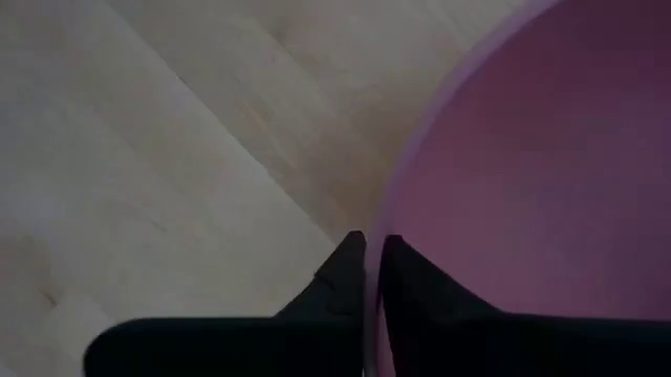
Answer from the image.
Tell me the distance between the surface at (x=306, y=273) and the surface at (x=618, y=36). Answer in cm. Leave out the unit.
14.2
In the actual world, the surface at (x=464, y=267) is how far from the surface at (x=132, y=136) (cm)? Leave out the unit.
15.5
How far does the camera sit from the surface at (x=306, y=273) (cm)? Leave out the unit.
15.8
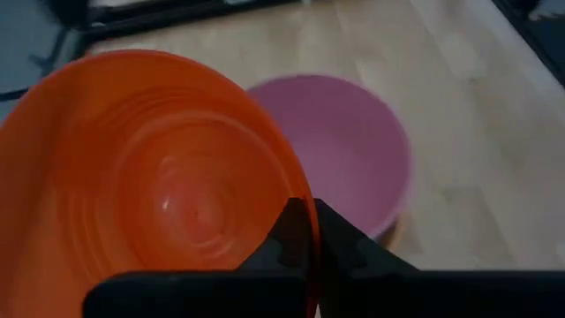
Tell me the distance between the surface at (x=102, y=201) and the surface at (x=204, y=243). Answer in cm. Leave out the unit.
5.6
In the actual world, the surface at (x=85, y=105) is how far from the surface at (x=522, y=191) (cm)? Leave out the unit.
41.0
How far does the camera sit from the surface at (x=58, y=250) (cm)? Leave out the unit.
13.6
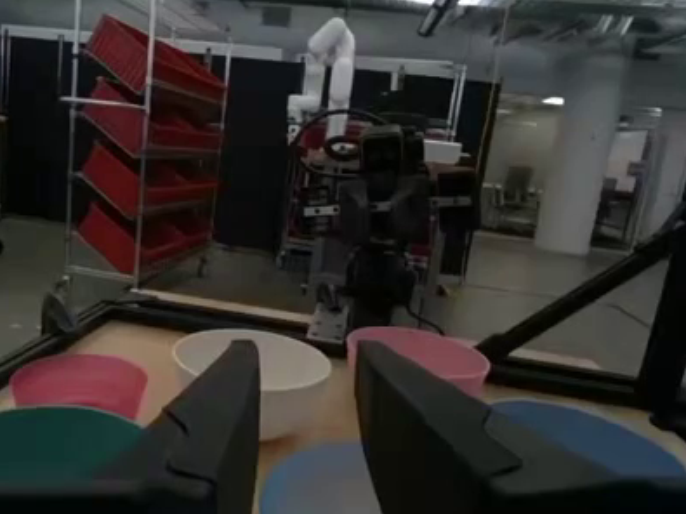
Tell me the distance between the surface at (x=457, y=311) and the surface at (x=441, y=0). Answer in cm. Leave out the unit.
227.4
In the actual world, the surface at (x=674, y=106) is how far from the surface at (x=613, y=118) (cm)? Leave out the unit.
46.1
How far does the camera sit from the surface at (x=441, y=0) (cm)? Leave out the unit.
414.1
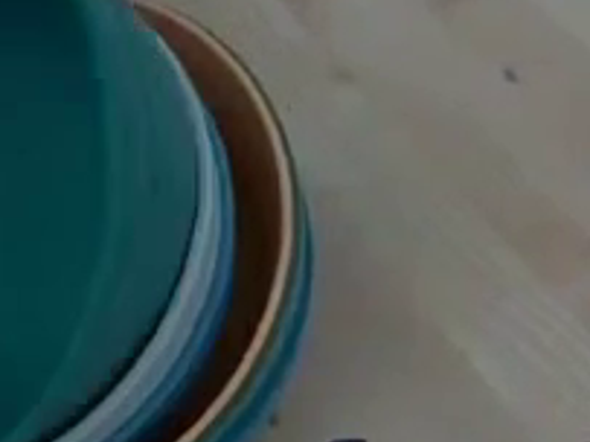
Tell me the distance between the surface at (x=571, y=399) and the surface at (x=257, y=94). Answer in cm. Leave out the unit.
16.0
In the actual world, the surface at (x=388, y=254) is how far from the surface at (x=42, y=155) (cm)? Leave out the unit.
15.2
How far does the camera sit from the surface at (x=42, y=155) (cm)? Leave out the unit.
26.3
